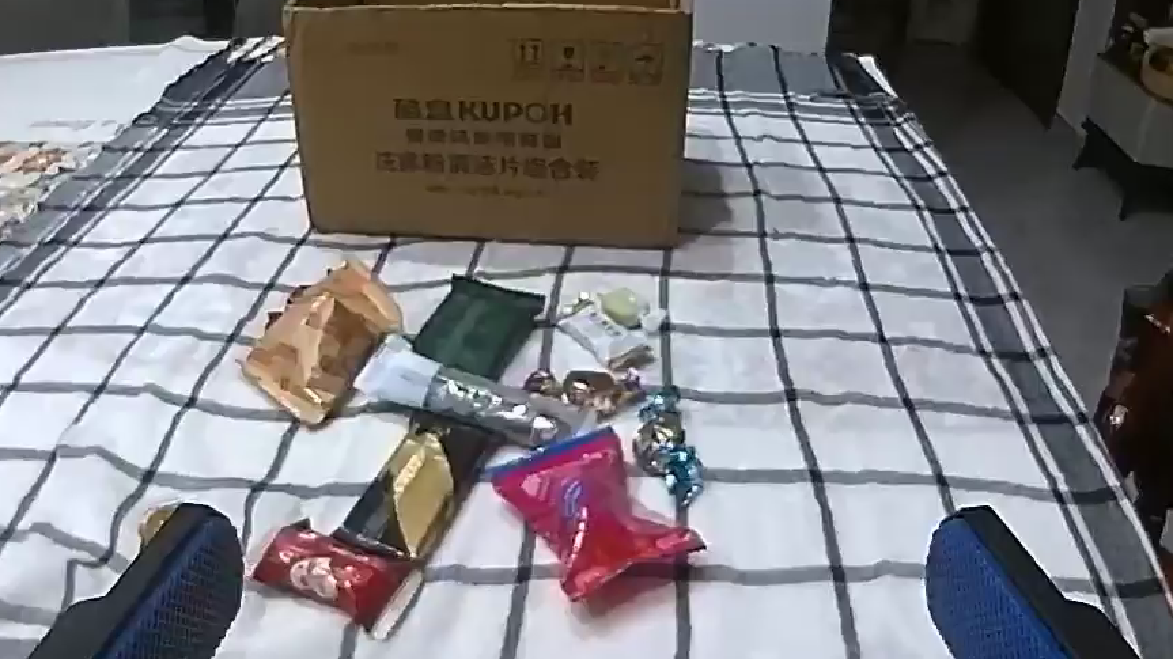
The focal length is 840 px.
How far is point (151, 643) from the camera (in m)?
0.077
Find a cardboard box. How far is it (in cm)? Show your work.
Pixel: (462, 94)
Edges: (291, 87), (685, 102)
Span in the image = √((685 - 291)² + (102 - 87)²) = 394 px
Real span ≈ 22.6 cm
Distance = focal length · real span / span in the image = 840 · 22.6 / 394 = 48.2 cm
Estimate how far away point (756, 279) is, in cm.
48.1
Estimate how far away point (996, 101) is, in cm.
285.6
